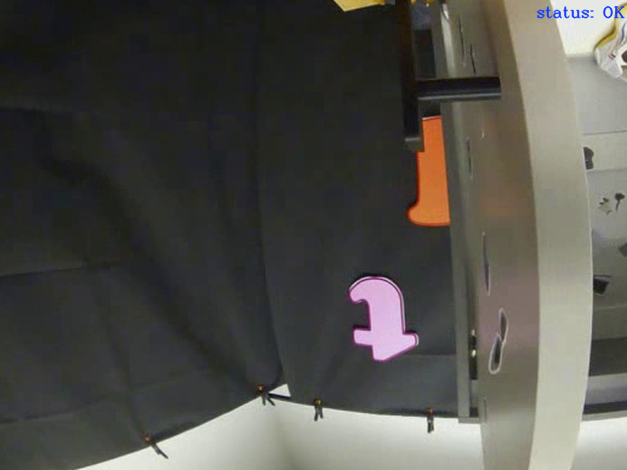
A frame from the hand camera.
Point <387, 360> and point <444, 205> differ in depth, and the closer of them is point <444, 205>.
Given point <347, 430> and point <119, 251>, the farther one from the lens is point <347, 430>.
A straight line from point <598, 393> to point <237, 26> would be 1.291 meters long.
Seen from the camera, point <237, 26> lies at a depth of 1.020 meters.
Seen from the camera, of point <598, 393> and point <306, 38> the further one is point <306, 38>.
